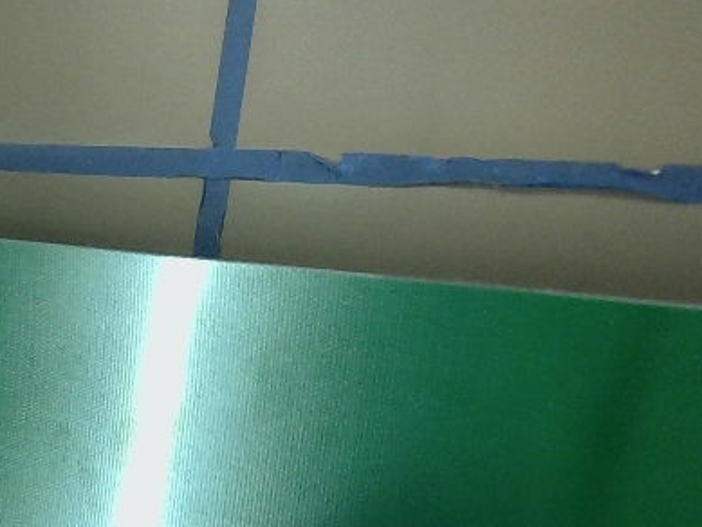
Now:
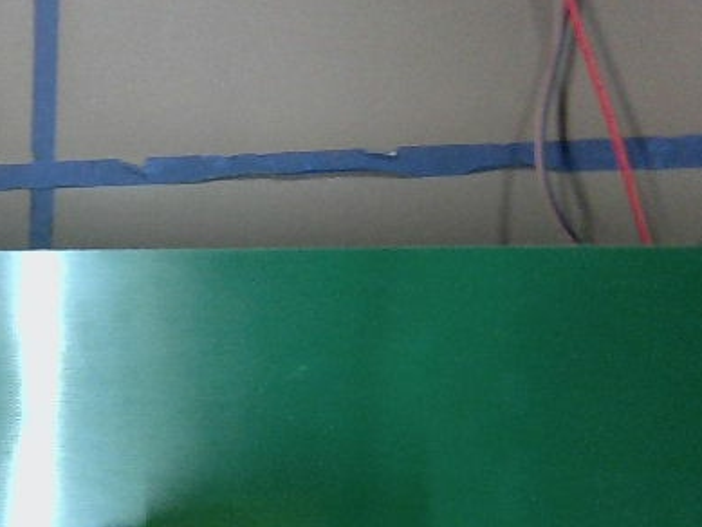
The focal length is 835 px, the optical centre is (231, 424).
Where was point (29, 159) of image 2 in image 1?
[207, 144]
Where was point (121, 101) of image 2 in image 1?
[320, 86]
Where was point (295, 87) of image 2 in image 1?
[536, 82]
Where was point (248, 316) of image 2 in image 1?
[480, 368]
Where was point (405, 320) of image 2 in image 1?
[697, 398]
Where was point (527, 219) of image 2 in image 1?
out of view
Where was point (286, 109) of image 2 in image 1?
[522, 108]
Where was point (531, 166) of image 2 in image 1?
out of view
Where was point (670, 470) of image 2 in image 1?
out of view
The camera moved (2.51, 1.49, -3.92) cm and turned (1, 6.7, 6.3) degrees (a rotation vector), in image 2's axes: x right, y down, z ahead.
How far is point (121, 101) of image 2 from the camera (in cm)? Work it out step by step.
In image 1: (320, 86)
Lens distortion: small
With the camera's turn undone = (320, 86) rotated by (-1, -6.7, -6.3) degrees = (186, 102)
Disparity in x = 186 - 121 = 65 px
Pixels from centre = 186 - 231 = -45 px
Depth = (focal length × move right - pixels from centre × move ahead) / disparity = (835 × 2.51 - (-45) × (-3.92)) / 65 = (2095.85 - 176.4) / 65 = 1919.45 / 65 = 29.5 cm
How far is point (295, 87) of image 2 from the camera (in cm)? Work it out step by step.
In image 1: (536, 82)
Lens distortion: small
With the camera's turn undone = (536, 82) rotated by (-1, -6.7, -6.3) degrees = (391, 85)
Disparity in x = 391 - 295 = 96 px
Pixels from centre = 391 - 231 = 160 px
Depth = (focal length × move right - pixels from centre × move ahead) / disparity = (835 × 2.51 - 160 × (-3.92)) / 96 = (2095.85 - (-627.2)) / 96 = 2723.05 / 96 = 28.4 cm
